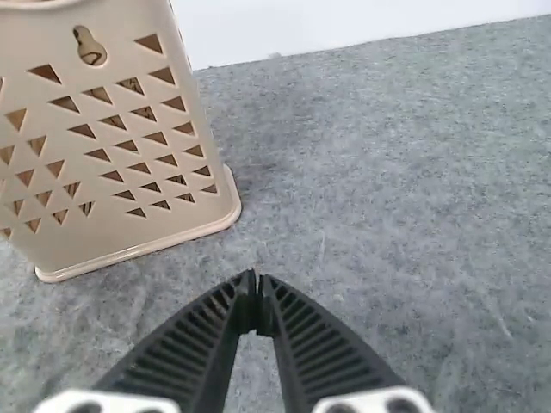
the basket at x=113, y=128 camera depth	0.20 m.
the surface at x=179, y=85 depth (from camera)	0.20 m.
the surface at x=235, y=188 camera range	0.27 m.
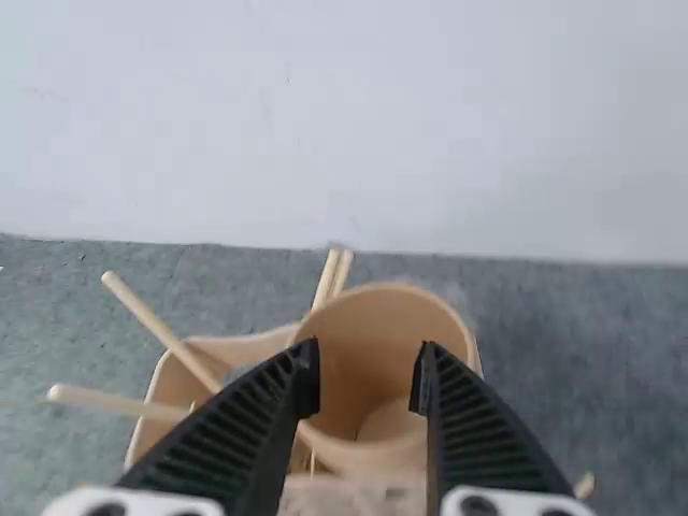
the basket at x=172, y=376 camera depth	0.24 m.
the top paper cup at x=371, y=323 depth (from camera)	0.23 m.
the surface at x=44, y=90 camera range	0.41 m.
